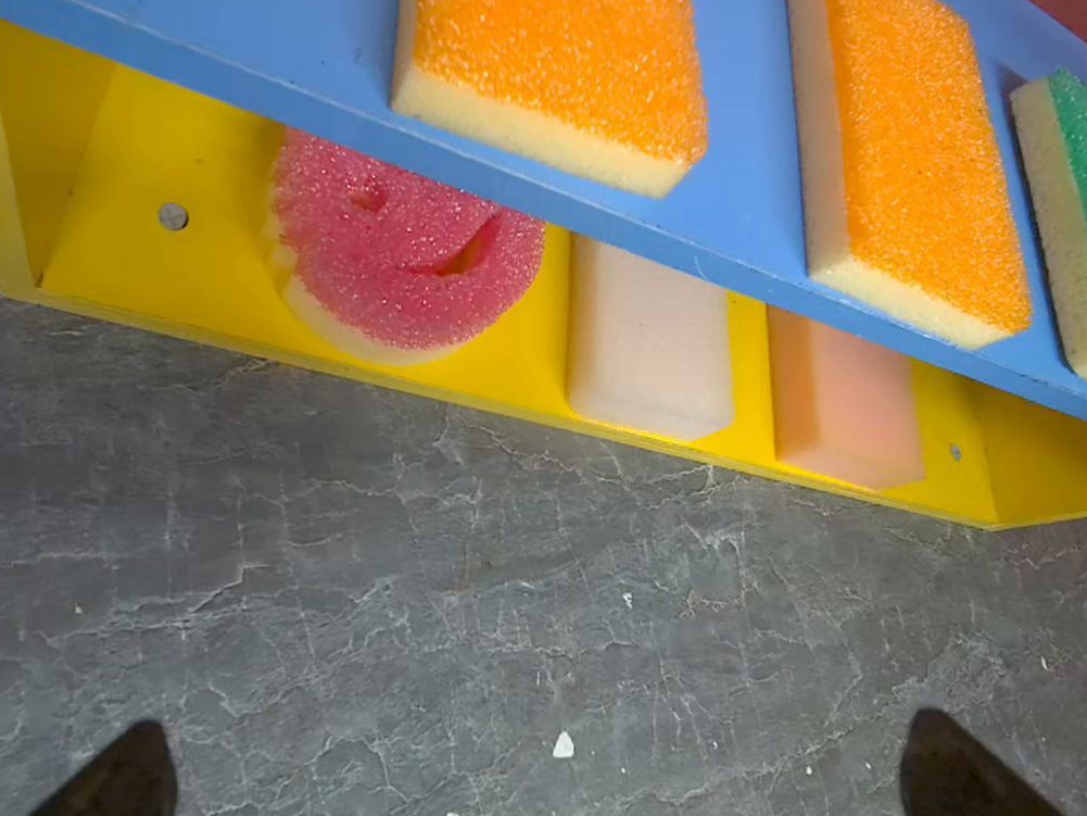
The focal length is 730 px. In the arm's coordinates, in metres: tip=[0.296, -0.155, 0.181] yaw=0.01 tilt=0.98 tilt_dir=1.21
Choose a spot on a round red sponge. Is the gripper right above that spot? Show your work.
Round red sponge: at (407, 247)
Going straight down, the gripper lands at: (267, 721)
Gap right in the picture ~ 0.017 m
Gap up in the picture ~ 0.140 m
Picture right, in the arm's axes = (cos(yaw), sin(yaw)) = (cos(0.01), sin(0.01)) = (1.000, 0.010)
Picture up, in the arm's axes = (-sin(yaw), cos(yaw)) = (-0.010, 1.000)
Move = gap right * picture right + gap up * picture up = 0.017 * (1.000, 0.010) + 0.140 * (-0.010, 1.000) = (0.016, 0.140) m
Goal = tip + move = (0.296, -0.155) + (0.016, 0.140) = (0.312, -0.015) m
Length of the move = sqrt(0.016**2 + 0.140**2) = 0.141 m
Lined up (within 0.02 m)? 0.141 >= 0.02, so no
